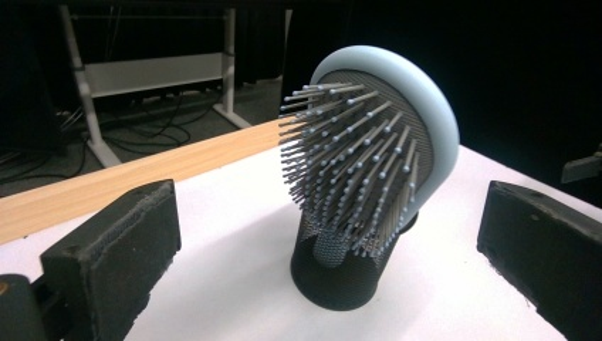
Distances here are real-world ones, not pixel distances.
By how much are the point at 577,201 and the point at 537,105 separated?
0.649 meters

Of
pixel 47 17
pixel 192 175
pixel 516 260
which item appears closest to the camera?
pixel 516 260

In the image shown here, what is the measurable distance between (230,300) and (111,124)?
171.7 centimetres

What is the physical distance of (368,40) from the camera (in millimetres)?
1415

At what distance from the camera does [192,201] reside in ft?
1.124

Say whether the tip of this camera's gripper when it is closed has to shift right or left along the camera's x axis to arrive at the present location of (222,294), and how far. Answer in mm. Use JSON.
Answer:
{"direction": "left", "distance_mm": 76}

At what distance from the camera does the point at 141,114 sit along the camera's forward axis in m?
1.768

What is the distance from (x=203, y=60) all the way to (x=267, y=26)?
2.036 feet

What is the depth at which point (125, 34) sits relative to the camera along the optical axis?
1407 mm

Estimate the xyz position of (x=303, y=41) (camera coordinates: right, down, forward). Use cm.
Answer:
(1.1, -67.6, 161.7)

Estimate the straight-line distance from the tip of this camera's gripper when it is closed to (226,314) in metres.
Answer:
0.184

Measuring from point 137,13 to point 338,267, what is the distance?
158.7cm

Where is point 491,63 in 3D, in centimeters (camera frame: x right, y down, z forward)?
(64.0, -36.0, 102.6)

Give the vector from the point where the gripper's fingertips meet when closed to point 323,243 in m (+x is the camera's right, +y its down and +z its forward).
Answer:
(0.007, 0.049, 0.123)

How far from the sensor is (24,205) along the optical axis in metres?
0.325

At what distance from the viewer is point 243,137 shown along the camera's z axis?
19.92 inches

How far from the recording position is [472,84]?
1.089m

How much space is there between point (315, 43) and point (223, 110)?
71.1cm

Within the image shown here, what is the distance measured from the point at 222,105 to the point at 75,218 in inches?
68.28

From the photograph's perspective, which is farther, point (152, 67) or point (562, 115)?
point (152, 67)

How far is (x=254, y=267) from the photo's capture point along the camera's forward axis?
28.5cm

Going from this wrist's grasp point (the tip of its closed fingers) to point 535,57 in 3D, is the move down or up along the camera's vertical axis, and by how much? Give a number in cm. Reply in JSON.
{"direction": "up", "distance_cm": 35.3}

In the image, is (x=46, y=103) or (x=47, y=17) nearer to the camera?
(x=46, y=103)

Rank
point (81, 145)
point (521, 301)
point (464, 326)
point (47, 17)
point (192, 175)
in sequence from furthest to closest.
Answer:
point (81, 145) > point (47, 17) > point (192, 175) > point (521, 301) > point (464, 326)

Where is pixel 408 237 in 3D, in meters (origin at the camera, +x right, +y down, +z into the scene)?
(0.122, 0.077, 0.351)

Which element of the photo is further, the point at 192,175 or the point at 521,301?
the point at 192,175

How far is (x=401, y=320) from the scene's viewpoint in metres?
0.265
